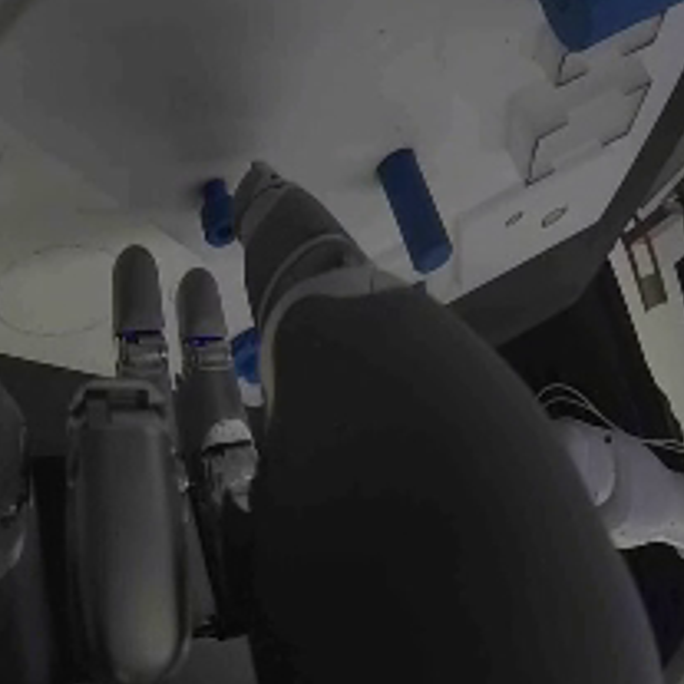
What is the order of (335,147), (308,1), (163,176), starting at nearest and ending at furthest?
(308,1)
(163,176)
(335,147)

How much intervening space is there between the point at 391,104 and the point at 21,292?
153 mm

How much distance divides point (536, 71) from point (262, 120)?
0.414 ft

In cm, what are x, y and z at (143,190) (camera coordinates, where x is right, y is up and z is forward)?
(-6.0, 3.8, 12.4)

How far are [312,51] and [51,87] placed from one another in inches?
2.63

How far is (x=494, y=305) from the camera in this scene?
1.649ft

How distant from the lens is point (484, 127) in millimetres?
193

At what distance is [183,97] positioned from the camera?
0.343ft

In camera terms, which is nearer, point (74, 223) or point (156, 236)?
point (74, 223)

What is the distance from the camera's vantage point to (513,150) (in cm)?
20.8

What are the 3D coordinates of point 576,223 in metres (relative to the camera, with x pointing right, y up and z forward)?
(0.210, 0.086, 0.366)

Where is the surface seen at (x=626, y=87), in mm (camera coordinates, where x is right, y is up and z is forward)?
(132, 94, 172)

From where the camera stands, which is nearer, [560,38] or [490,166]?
[560,38]

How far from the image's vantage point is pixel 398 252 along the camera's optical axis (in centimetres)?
26.3

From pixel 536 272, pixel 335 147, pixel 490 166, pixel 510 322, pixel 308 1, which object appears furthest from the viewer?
pixel 510 322

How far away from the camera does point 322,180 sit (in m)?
0.162

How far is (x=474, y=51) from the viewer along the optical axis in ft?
0.491

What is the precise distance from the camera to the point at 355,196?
7.18 inches

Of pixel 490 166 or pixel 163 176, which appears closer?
pixel 163 176

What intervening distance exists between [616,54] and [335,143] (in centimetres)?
12.9

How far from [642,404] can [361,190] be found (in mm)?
1731

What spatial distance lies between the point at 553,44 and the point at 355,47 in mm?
91

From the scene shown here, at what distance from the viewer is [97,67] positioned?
0.085m
